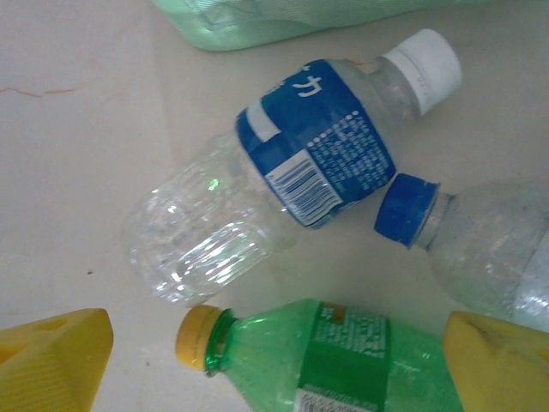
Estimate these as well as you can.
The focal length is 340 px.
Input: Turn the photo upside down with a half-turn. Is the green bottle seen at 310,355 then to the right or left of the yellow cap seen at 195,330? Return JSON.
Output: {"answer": "left"}
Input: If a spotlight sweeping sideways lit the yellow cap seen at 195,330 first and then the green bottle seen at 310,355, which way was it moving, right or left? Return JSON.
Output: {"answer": "right"}
